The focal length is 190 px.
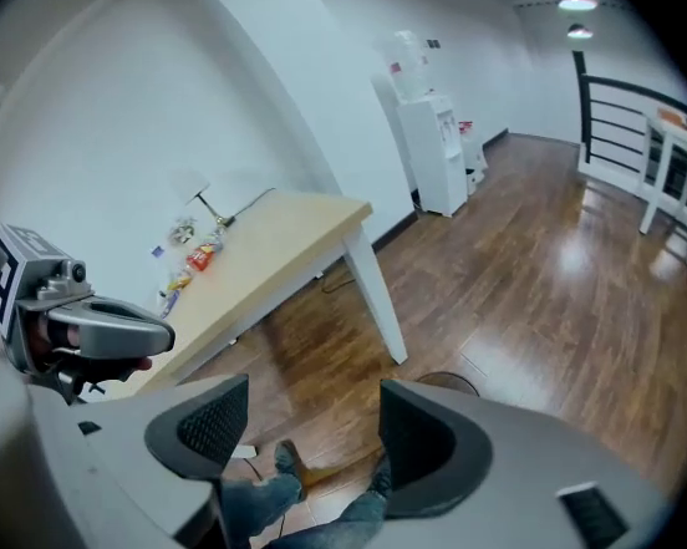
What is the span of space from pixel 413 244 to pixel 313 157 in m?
0.87

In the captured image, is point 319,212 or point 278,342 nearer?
point 319,212

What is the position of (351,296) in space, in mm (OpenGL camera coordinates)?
(54, -146, -1222)

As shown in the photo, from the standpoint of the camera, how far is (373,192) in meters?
1.19

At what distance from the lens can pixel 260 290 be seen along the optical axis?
281mm

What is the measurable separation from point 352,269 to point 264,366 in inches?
41.23

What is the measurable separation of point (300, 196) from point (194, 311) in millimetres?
445

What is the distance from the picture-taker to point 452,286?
3.219 feet

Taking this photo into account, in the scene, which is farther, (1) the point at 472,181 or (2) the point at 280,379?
(1) the point at 472,181

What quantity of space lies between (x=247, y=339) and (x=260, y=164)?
1263 millimetres

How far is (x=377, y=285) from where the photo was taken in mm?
461

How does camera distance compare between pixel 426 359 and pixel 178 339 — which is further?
pixel 426 359

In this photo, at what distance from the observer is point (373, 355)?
893 mm

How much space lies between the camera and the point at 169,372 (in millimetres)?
234

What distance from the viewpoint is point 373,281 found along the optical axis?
0.45m

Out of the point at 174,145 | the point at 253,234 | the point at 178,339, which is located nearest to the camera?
the point at 178,339

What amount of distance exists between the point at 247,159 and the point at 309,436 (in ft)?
4.98

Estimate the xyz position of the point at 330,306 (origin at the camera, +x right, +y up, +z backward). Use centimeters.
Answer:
(-8.5, -21.4, -122.8)

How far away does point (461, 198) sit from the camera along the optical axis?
1.35 m

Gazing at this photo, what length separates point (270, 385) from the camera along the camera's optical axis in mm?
964

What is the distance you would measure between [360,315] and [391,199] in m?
0.82

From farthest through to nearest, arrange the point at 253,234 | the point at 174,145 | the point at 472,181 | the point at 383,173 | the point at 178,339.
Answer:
the point at 472,181 > the point at 383,173 > the point at 174,145 > the point at 253,234 > the point at 178,339

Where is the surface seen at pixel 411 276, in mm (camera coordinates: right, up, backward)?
(415, -12, -1137)
